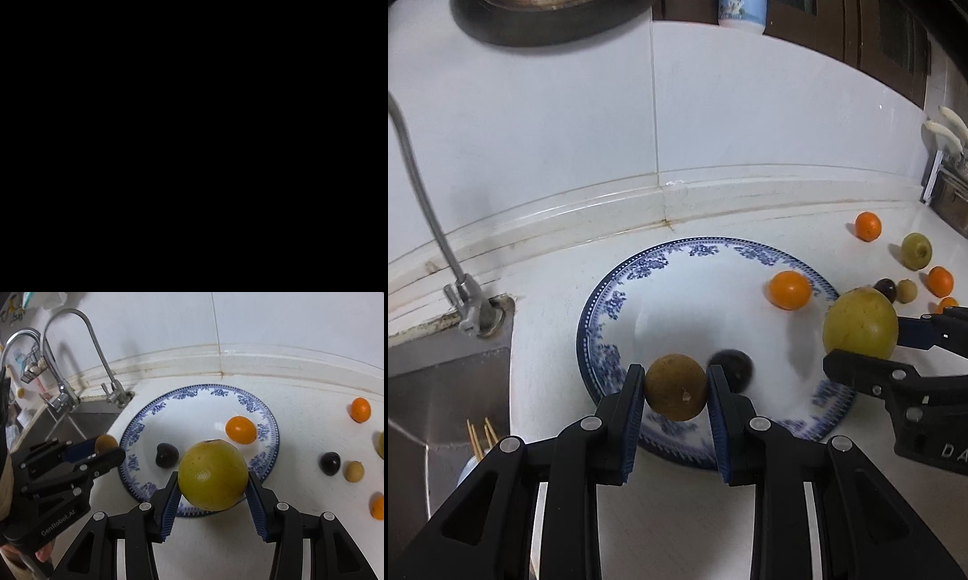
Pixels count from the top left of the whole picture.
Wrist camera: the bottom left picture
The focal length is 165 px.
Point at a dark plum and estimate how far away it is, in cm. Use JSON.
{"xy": [166, 455], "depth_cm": 17.8}
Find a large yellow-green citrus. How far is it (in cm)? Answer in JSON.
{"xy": [213, 478], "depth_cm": 8.7}
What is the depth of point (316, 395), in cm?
25.3
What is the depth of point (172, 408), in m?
0.262
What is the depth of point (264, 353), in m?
0.282
